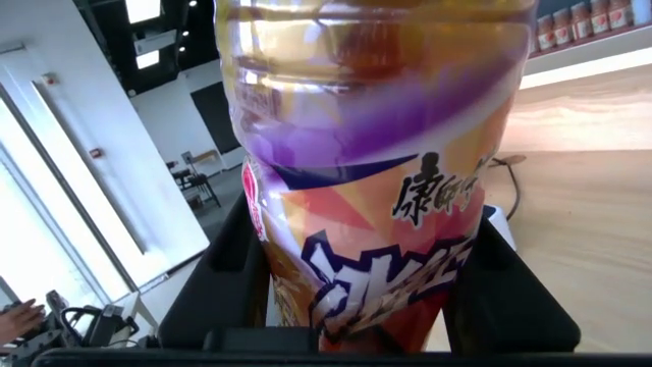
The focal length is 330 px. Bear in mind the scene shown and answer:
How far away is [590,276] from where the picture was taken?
34.1cm

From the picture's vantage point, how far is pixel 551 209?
463 millimetres

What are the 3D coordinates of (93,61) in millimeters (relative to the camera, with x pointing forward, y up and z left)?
(2505, 932, 1709)

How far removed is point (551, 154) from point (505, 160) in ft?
0.256

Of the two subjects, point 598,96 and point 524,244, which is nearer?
point 524,244

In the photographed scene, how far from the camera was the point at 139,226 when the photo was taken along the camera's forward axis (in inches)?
108.46

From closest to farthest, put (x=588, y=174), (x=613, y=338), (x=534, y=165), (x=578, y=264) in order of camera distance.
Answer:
(x=613, y=338), (x=578, y=264), (x=588, y=174), (x=534, y=165)

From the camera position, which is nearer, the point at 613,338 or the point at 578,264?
the point at 613,338

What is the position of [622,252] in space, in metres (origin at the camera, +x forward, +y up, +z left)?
(0.350, -0.068, -0.314)

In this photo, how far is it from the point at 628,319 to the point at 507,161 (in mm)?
412

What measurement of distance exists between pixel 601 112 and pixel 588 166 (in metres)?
0.098

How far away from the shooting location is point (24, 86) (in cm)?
234.3

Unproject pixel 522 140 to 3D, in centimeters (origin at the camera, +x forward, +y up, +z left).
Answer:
(68.6, 9.5, -40.9)

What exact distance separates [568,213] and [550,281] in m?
0.135

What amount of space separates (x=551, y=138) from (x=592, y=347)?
1.516 ft

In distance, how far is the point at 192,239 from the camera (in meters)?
2.924

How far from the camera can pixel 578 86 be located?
54.8cm

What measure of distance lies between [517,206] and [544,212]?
43 mm

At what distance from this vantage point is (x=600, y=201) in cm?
43.4

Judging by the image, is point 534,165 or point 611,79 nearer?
point 611,79

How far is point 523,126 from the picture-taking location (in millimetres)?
673

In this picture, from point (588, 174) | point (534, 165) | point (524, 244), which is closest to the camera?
point (524, 244)

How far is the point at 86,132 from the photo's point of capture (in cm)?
251.8
